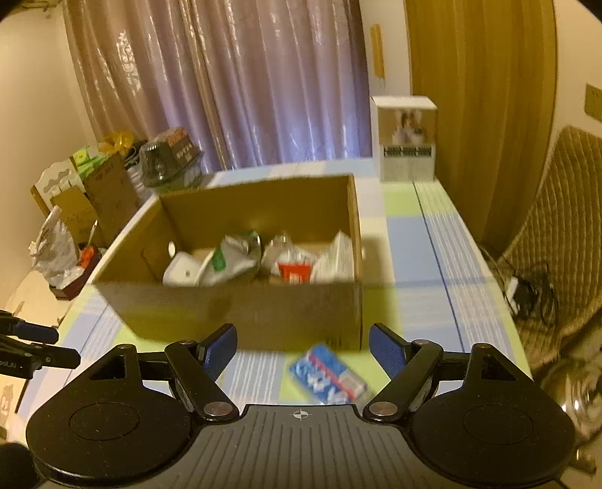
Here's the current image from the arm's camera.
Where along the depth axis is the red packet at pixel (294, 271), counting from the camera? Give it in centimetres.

Depth: 38.2 cm.

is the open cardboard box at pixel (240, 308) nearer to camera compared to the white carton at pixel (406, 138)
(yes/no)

Yes

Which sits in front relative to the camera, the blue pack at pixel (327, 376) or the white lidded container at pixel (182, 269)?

The blue pack.

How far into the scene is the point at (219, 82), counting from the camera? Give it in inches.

Roughly 47.9 in.

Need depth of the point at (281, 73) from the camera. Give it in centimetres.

119.9 cm or so.

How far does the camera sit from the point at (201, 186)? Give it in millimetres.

It's about 708 mm away.

